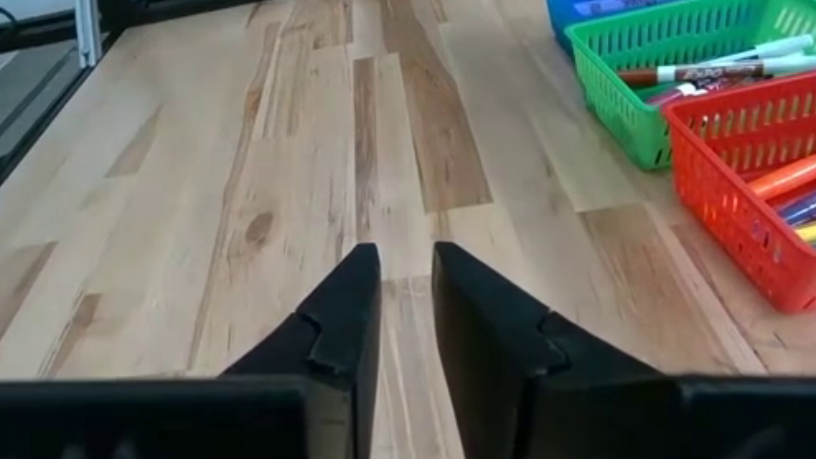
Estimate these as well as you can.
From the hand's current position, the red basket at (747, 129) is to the right.
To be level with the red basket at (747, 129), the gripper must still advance 19.1 centimetres.
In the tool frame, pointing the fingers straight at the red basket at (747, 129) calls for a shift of 20.5 centimetres to the right and 2.5 centimetres down.
